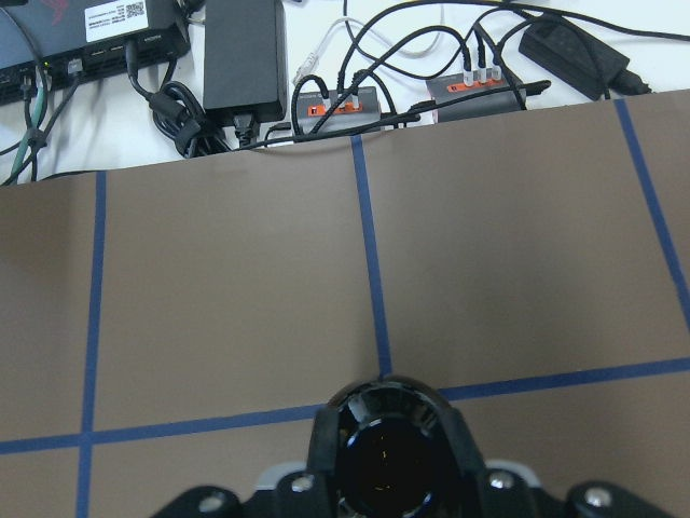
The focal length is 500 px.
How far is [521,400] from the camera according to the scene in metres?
0.379

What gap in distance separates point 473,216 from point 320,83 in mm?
208

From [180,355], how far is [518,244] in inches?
11.59

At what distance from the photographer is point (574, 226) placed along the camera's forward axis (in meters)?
0.420

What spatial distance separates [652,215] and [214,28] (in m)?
0.486

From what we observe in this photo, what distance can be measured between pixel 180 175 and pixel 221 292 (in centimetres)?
12.3

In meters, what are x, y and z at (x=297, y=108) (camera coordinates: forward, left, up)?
(0.524, 0.056, 0.157)

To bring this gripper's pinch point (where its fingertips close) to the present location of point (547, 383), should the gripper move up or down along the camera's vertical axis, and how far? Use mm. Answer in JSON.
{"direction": "down", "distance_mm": 38}

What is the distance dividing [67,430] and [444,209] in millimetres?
357

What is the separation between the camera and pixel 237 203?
449mm

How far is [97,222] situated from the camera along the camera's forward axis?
453mm

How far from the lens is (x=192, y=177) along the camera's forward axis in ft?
1.513

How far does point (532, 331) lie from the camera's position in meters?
0.395

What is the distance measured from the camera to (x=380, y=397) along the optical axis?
16.5 centimetres

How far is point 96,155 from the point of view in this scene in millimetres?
557

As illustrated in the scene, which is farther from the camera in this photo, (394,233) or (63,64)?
(63,64)

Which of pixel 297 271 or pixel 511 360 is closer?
pixel 511 360

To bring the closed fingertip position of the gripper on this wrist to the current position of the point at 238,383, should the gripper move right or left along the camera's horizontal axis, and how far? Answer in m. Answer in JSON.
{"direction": "left", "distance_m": 0.100}

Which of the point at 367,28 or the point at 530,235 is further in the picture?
the point at 367,28

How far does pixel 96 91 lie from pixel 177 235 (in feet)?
0.876

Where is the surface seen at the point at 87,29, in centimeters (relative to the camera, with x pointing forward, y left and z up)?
(54.0, 28.5, 24.8)

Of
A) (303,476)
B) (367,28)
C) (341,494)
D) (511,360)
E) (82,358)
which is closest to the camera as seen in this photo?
(303,476)

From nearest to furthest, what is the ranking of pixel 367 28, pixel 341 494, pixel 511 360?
1. pixel 341 494
2. pixel 511 360
3. pixel 367 28

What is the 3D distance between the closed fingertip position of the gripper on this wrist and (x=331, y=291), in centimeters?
26.0

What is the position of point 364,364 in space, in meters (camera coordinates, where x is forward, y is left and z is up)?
(0.396, -0.012, -0.084)

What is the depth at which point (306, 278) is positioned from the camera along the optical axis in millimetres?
422

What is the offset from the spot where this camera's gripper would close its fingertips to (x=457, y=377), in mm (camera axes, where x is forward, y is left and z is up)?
(228, -72, -34)
